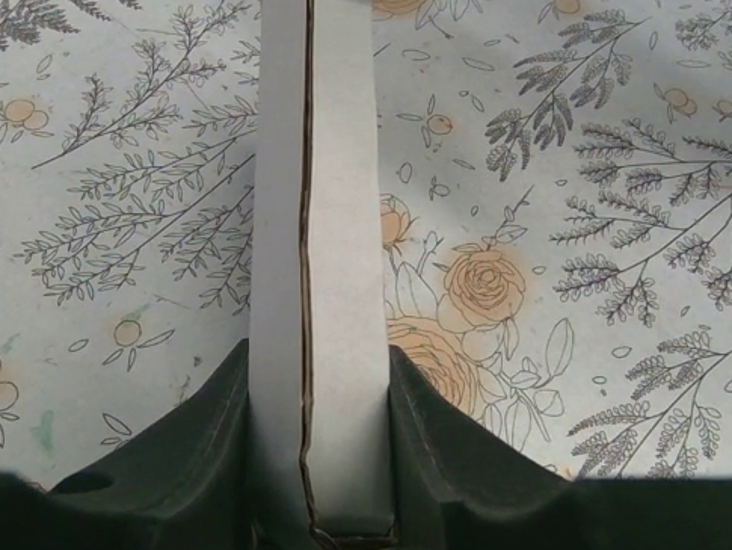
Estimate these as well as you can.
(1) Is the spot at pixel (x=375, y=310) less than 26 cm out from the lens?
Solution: yes
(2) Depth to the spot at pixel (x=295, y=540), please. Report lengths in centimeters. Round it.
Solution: 11 cm.
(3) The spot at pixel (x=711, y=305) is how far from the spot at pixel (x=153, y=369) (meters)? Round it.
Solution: roughly 0.19 m
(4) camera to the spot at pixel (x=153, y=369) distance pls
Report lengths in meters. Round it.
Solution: I'd say 0.19 m.
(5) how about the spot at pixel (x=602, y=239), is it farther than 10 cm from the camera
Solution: yes
